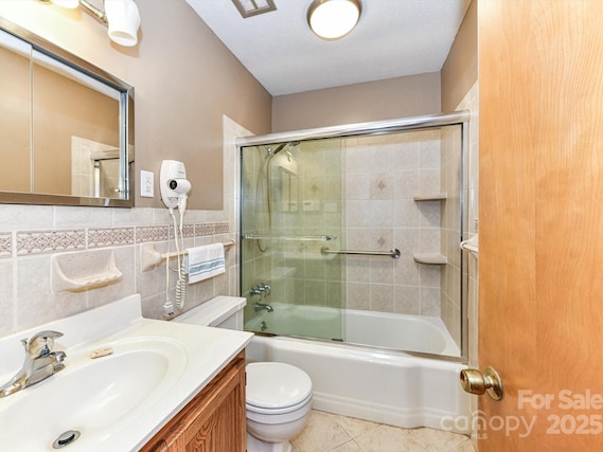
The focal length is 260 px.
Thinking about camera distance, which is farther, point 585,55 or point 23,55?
point 23,55

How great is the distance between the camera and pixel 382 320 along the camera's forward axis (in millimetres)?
2378

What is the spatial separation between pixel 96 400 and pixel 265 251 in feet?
4.79

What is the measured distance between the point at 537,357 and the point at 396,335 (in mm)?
2046

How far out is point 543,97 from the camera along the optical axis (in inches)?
17.2

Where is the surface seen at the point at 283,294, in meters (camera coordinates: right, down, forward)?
(-0.15, 0.57, 2.15)

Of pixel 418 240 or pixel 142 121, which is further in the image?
pixel 418 240

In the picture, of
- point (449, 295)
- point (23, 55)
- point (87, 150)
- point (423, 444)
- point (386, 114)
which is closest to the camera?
point (23, 55)

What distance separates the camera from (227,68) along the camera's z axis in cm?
185

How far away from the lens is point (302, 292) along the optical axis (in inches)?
85.3

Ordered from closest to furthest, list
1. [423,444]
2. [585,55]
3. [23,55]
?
1. [585,55]
2. [23,55]
3. [423,444]

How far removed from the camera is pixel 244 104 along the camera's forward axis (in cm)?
210

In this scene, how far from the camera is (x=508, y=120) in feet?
1.75

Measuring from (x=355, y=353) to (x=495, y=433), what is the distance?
3.65 ft

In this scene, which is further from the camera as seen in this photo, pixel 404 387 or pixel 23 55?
pixel 404 387

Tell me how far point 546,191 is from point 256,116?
7.38 feet

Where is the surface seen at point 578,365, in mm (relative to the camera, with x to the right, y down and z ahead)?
(379, 192, 382)

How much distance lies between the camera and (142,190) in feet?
3.76

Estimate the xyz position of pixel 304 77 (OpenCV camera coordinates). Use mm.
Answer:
(21, -1315, 2326)

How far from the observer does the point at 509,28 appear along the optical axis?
523 mm

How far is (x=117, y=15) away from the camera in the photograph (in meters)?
0.92

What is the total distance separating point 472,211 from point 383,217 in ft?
3.01

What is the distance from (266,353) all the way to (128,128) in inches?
60.0
